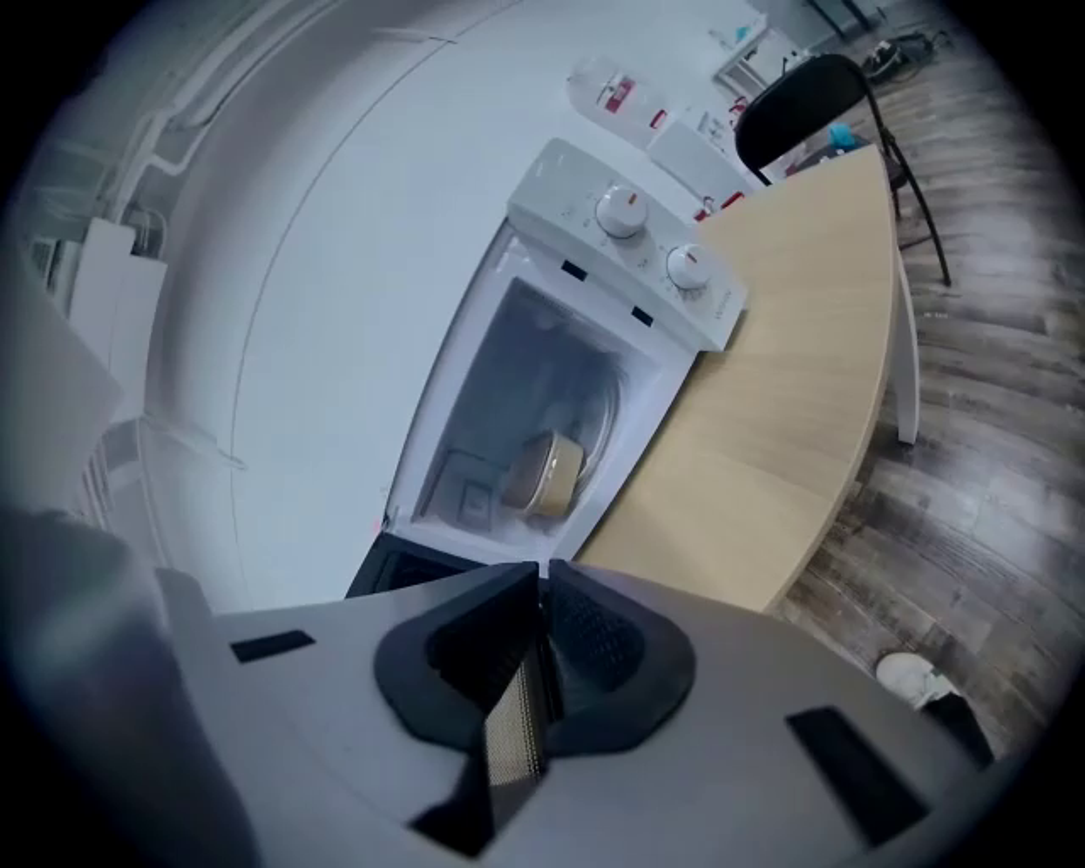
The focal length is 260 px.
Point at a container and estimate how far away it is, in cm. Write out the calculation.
Pixel: (551, 472)
Endpoints: (529, 518), (557, 433)
Apparent size = √((557 - 529)² + (518 - 433)²) = 89 px
Actual size ≈ 10.7 cm
Depth = focal length × actual size / apparent size = 260 × 10.7 / 89 = 31.3 cm
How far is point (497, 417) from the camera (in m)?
0.501
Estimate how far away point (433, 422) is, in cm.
22.7
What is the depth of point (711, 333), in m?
0.214
